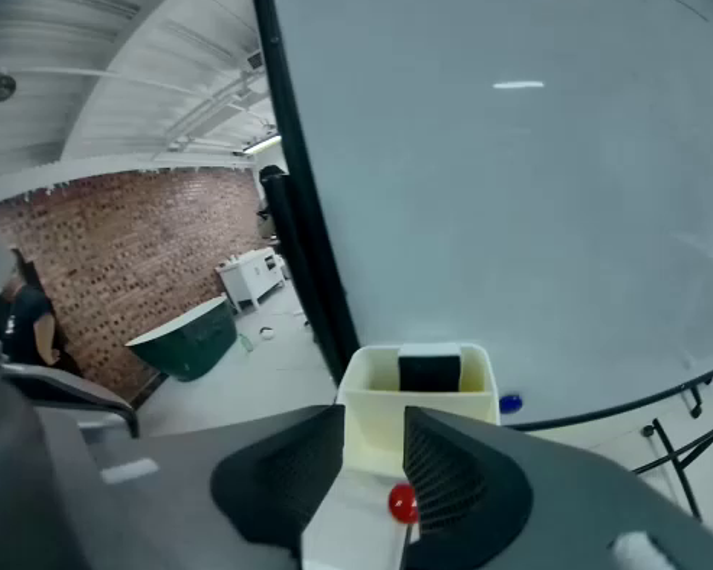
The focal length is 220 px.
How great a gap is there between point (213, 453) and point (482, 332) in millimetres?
217

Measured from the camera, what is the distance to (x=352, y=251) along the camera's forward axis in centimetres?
19.4

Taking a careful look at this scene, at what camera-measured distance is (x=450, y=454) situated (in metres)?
0.055

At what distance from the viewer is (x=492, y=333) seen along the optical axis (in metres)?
0.187

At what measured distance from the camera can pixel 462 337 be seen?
19.4cm

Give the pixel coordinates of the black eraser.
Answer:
[430,372]

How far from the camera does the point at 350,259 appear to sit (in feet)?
0.646

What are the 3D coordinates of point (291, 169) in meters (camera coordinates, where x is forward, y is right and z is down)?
(0.172, -0.055, -0.097)

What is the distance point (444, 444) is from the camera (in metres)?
0.059

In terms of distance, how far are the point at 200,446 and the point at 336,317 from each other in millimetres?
164

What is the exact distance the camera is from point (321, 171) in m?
0.174

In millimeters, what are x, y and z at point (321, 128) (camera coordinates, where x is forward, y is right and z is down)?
(160, -30, -129)

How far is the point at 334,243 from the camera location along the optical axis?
0.195 meters
